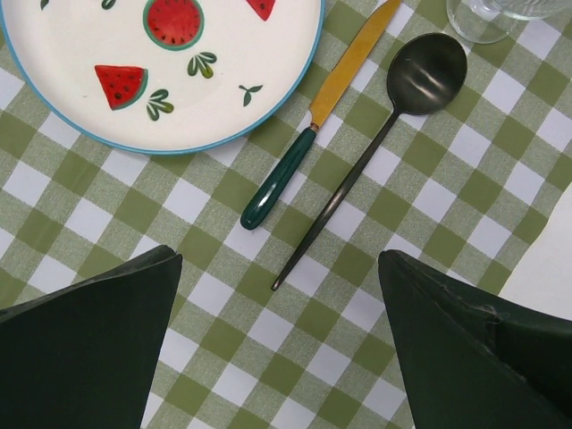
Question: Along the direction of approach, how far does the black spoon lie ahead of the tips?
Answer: About 13.7 cm along the axis.

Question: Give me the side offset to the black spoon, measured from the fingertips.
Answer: For the black spoon: 9.6 cm to the right.

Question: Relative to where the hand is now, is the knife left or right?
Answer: For the knife, it's right.

